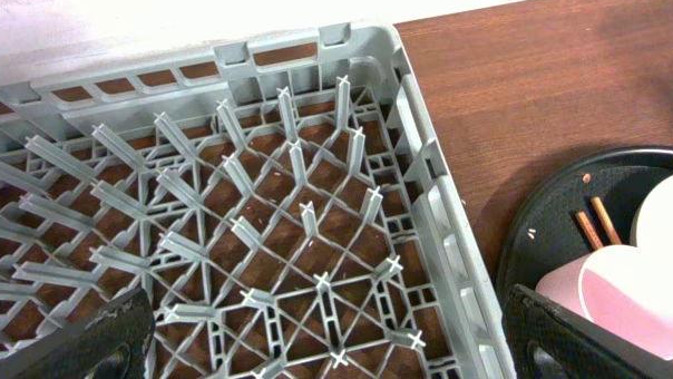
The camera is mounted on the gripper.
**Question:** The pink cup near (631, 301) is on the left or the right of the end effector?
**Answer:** right

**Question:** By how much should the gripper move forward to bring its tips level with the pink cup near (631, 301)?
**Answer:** approximately 12.9cm

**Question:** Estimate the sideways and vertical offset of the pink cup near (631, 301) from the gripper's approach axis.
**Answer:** 22.5cm right and 12.7cm down

